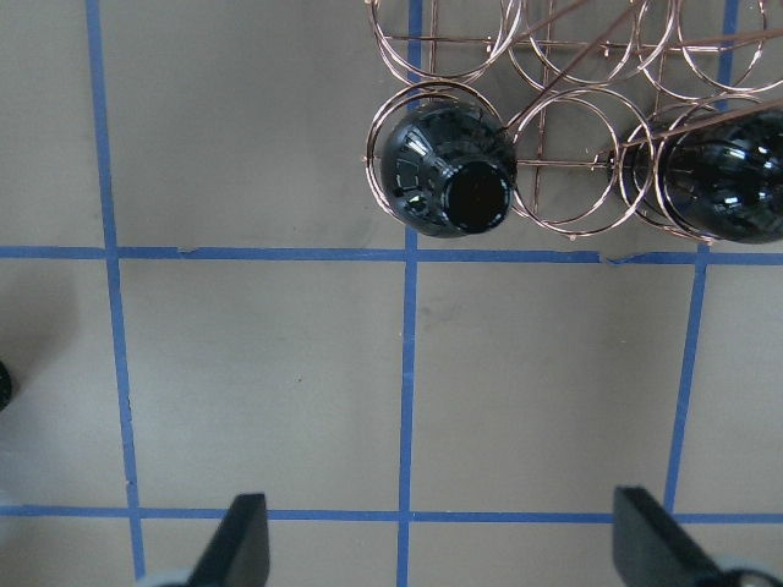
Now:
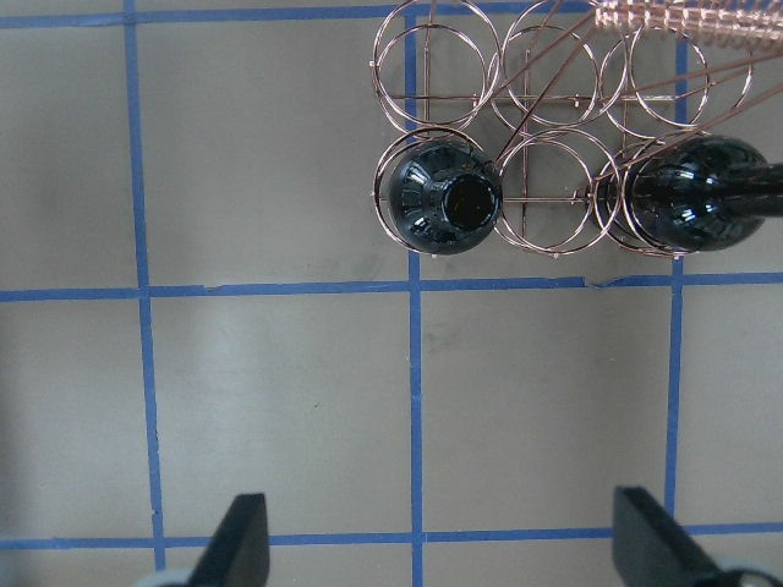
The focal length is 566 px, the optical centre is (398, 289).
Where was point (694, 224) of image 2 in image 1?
[738, 212]
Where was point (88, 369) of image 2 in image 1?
[53, 334]
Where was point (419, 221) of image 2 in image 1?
[415, 199]
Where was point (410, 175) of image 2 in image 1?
[408, 143]
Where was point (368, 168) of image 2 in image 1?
[363, 120]
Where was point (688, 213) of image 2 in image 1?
[733, 199]
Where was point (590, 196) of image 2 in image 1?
[614, 163]
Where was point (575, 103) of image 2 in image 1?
[605, 51]
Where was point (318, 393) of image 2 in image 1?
[303, 367]
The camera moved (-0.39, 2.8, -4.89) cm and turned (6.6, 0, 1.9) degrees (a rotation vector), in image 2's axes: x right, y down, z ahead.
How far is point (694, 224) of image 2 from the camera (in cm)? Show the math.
Same point in image 1: (738, 212)
Lens distortion: small
With the camera's turn undone = (738, 212) rotated by (-6.6, 0, -1.9) degrees = (733, 267)
Disparity in y = 267 - 224 = 43 px
Pixels from centre = 267 - 289 = -22 px
Depth = (focal length * move down - pixels from centre * move ahead) / disparity = (566 * 2.8 - (-22) * (-4.89)) / 43 = (1584.8 - 107.58) / 43 = 1477.22 / 43 = 34.4 cm
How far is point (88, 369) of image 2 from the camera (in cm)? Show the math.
Same point in image 1: (53, 334)
Lens distortion: small
With the camera's turn undone = (53, 334) rotated by (-6.6, 0, -1.9) degrees = (50, 412)
Disparity in y = 412 - 369 = 43 px
Pixels from centre = 412 - 289 = 123 px
Depth = (focal length * move down - pixels from centre * move ahead) / disparity = (566 * 2.8 - 123 * (-4.89)) / 43 = (1584.8 - (-601.47)) / 43 = 2186.27 / 43 = 50.8 cm
